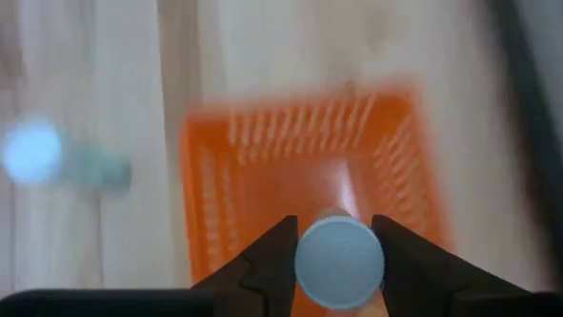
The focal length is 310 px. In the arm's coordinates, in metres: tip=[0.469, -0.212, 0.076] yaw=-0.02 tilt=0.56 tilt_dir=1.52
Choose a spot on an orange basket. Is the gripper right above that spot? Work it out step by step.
Orange basket: pixel (303, 156)
Spot straight below the gripper: (335, 225)
Error right in the image ≈ -0.011 m
Error up in the image ≈ 0.046 m
Image right, in the arm's axes = (cos(yaw), sin(yaw)) = (cos(-0.02), sin(-0.02)) = (1.000, -0.020)
Image up, in the arm's axes = (-sin(yaw), cos(yaw)) = (0.020, 1.000)
Move = error right · image right + error up · image up = -0.011 · (1.000, -0.020) + 0.046 · (0.020, 1.000) = (-0.010, 0.046) m
Goal = tip + move = (0.469, -0.212) + (-0.010, 0.046) = (0.459, -0.166) m
Distance to move = √((-0.010)² + 0.046²) = 0.047 m
Lined up (within 0.02 m)? 0.047 ≥ 0.02, so no
